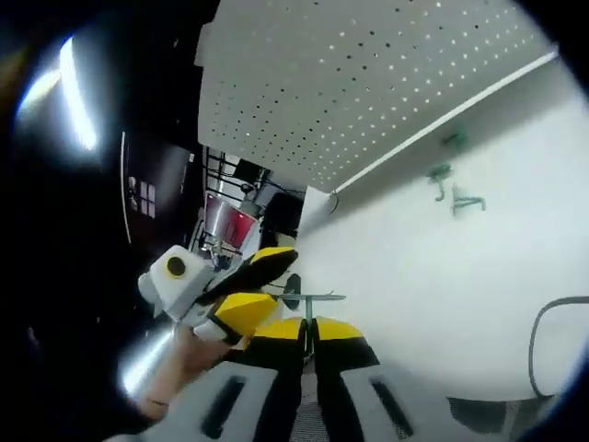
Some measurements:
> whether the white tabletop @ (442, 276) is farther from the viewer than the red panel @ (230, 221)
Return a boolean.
false
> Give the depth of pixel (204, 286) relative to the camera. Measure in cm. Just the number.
19.6
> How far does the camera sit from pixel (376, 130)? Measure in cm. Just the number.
28.7
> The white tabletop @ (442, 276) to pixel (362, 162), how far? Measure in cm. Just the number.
27.3
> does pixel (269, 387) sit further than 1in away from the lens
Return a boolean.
true
